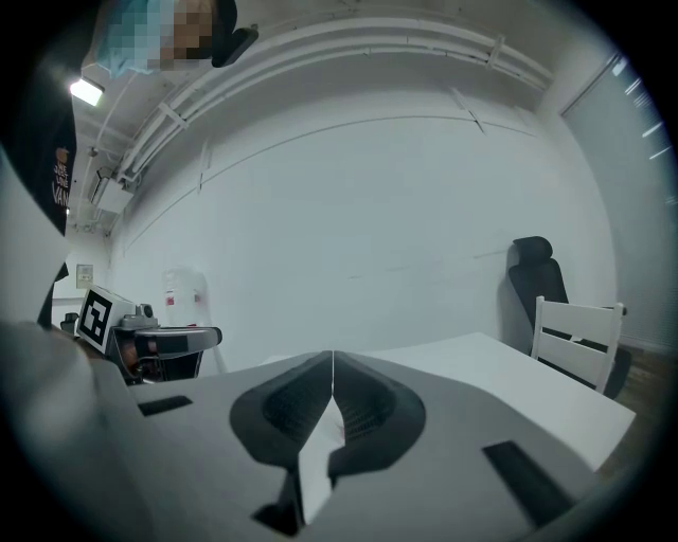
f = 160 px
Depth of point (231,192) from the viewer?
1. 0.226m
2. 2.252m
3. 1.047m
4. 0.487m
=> 3
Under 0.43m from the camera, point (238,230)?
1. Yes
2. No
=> 2
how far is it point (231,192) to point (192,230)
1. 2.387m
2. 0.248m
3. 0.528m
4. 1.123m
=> 3
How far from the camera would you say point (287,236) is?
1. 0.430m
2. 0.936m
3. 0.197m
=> 2
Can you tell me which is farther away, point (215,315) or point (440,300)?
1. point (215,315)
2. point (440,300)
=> 1
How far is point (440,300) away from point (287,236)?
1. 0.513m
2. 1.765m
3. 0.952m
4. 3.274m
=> 3
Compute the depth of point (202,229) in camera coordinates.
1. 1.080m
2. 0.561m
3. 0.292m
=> 1
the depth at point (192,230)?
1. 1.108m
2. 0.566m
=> 1
